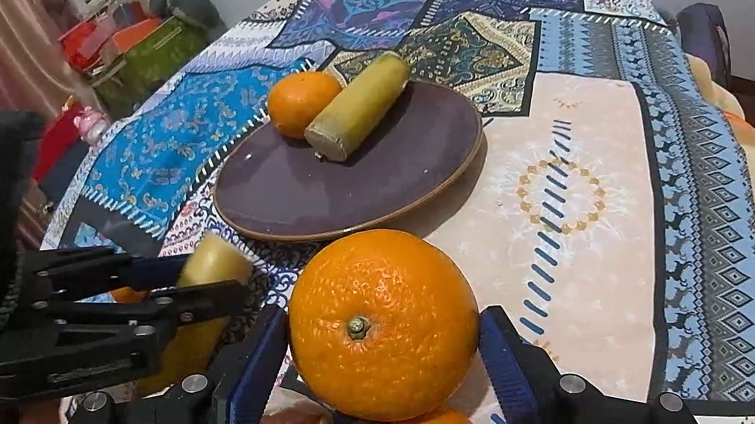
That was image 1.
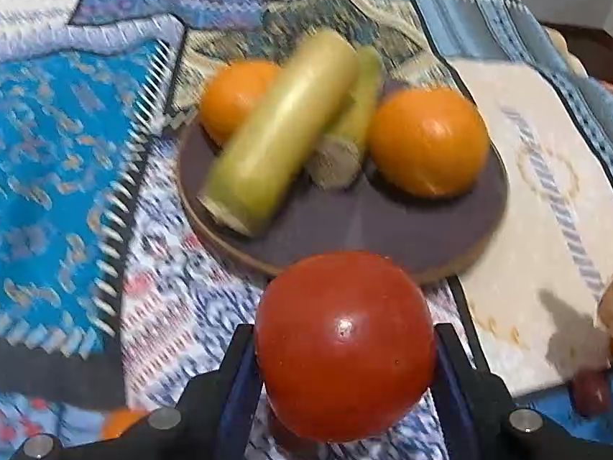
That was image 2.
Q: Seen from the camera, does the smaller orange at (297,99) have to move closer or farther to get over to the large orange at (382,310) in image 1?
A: closer
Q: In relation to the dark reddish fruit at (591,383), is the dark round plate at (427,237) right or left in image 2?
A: left
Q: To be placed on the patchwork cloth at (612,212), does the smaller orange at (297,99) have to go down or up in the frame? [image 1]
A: down
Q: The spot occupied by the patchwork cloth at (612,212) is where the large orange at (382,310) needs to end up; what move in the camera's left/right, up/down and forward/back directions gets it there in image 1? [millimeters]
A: right: 132, up: 30, forward: 78
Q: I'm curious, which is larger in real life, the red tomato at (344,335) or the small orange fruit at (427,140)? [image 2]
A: small orange fruit
